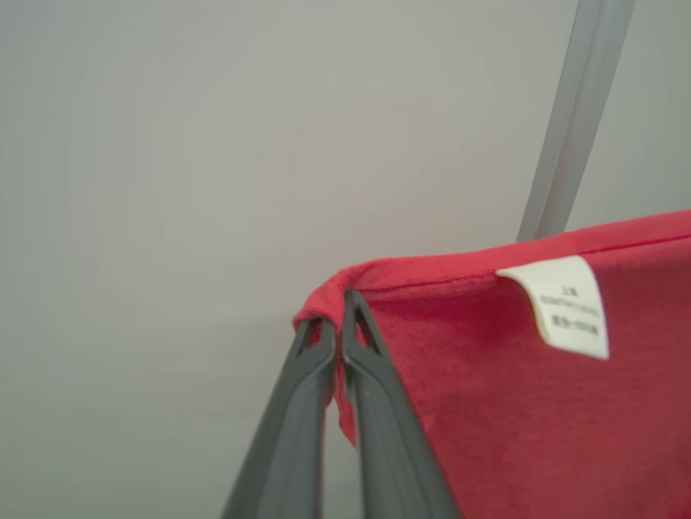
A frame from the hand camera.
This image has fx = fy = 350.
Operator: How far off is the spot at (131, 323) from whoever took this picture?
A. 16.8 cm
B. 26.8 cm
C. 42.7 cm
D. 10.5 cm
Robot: B
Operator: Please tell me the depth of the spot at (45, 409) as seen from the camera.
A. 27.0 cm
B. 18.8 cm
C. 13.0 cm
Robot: A
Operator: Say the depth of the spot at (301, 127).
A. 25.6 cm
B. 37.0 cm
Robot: A
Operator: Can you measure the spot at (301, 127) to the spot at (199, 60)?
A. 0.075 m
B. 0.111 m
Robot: A
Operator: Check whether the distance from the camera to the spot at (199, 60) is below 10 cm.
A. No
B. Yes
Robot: A
